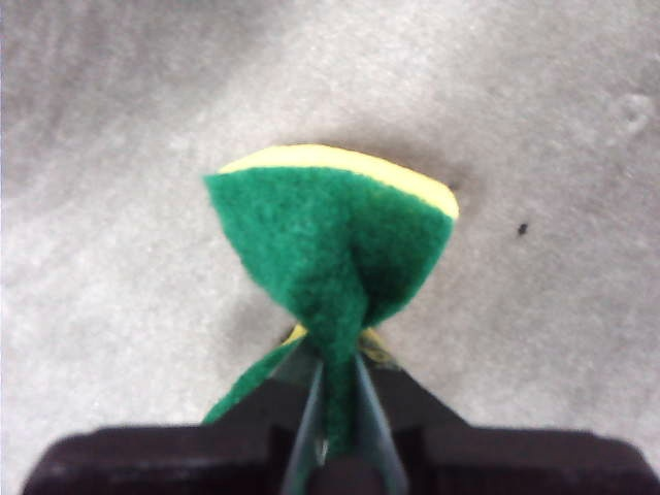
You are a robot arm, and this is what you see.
Query: Given 24cm, is the sponge at [330, 233] nearer the camera than that?
Result: Yes.
Query: What's the 3D distance the point at [512, 141] to the sponge at [330, 233]?
Result: About 6.0cm.
Query: Tell me the distance from the camera to the point at [398, 150].
Result: About 13.8cm.
Query: In terms of distance to the camera, which is greater: the point at [95, 425] or the point at [507, 95]?
Result: The point at [95, 425].
Query: how far the point at [507, 95] from the point at [398, 150]
Result: About 3.4cm.
Query: The point at [593, 248] is how far from the camera?
Result: About 13.6cm.
Query: How far is the point at [512, 141] from me, looking through this camera?
Result: About 13.5cm.
